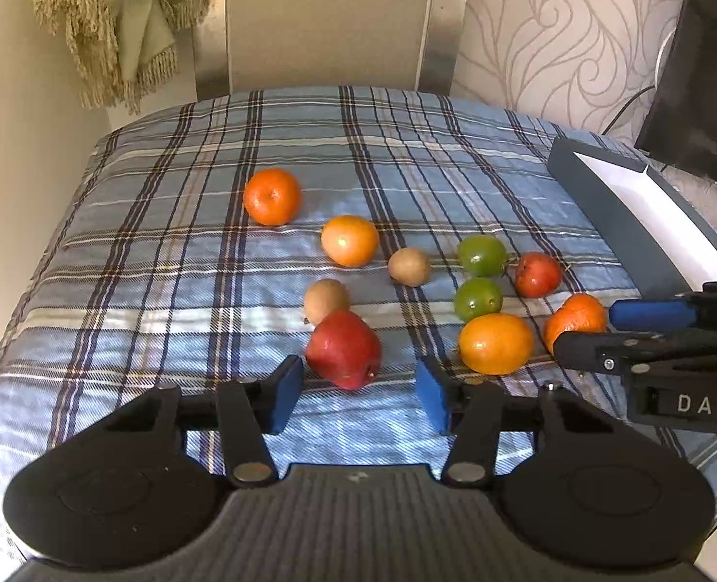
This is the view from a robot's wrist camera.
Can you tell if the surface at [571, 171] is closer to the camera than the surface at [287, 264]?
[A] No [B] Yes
A
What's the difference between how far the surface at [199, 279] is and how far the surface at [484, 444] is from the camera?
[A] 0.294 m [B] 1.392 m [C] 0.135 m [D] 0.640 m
C
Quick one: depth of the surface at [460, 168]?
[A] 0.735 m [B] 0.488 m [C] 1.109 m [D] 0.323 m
D
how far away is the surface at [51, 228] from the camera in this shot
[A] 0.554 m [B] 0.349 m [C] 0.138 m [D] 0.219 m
B
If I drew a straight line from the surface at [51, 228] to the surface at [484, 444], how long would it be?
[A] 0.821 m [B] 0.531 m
B
